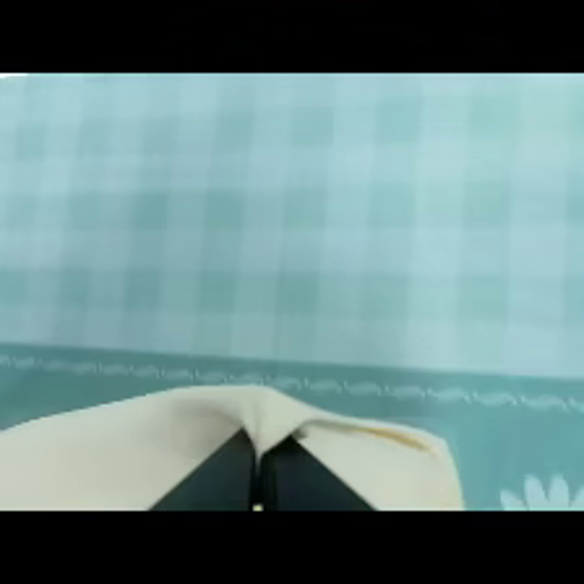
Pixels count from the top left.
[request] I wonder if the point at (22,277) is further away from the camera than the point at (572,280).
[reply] yes
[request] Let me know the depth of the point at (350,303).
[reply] Roughly 523 mm.
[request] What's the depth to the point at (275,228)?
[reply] That's 553 mm.
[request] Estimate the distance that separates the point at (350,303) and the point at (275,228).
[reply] Around 101 mm, point to point.
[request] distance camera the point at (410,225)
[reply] Around 515 mm.
